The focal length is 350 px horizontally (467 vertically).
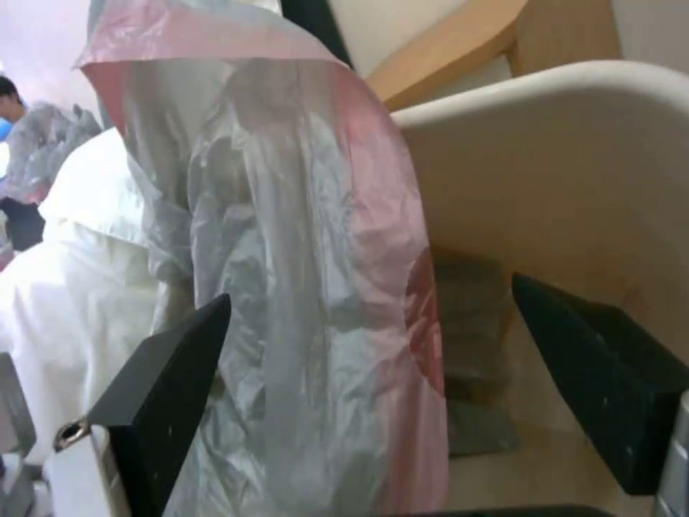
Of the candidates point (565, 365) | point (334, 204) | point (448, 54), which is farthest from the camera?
point (448, 54)

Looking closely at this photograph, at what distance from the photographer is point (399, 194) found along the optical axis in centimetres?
11.4

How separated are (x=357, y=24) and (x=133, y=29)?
716 millimetres

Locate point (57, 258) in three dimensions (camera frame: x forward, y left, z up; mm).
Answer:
(454, 377, 2)

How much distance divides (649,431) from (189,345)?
0.349 feet

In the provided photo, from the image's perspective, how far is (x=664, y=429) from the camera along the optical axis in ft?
0.224

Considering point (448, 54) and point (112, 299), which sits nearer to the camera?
point (448, 54)

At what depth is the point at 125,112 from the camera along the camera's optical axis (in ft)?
0.515

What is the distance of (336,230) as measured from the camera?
11.8cm

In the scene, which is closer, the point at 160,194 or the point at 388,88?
the point at 160,194

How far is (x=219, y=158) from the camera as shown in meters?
0.139

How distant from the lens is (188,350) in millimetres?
93

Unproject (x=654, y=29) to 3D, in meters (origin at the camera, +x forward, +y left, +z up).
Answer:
(0.493, -0.443, 0.247)

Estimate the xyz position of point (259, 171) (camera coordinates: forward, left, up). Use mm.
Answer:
(129, 31, 24)

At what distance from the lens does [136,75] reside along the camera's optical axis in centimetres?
14.8

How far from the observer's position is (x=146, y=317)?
45.7 centimetres

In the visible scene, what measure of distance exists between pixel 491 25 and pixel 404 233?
31.1 cm

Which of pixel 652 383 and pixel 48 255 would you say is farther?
pixel 48 255

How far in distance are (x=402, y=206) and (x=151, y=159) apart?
12.0 cm

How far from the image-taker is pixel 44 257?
45.9cm

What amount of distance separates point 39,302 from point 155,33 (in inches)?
17.02

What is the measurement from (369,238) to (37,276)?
52.2 cm

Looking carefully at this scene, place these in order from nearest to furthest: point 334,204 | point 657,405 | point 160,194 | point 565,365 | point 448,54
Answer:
1. point 657,405
2. point 565,365
3. point 334,204
4. point 160,194
5. point 448,54
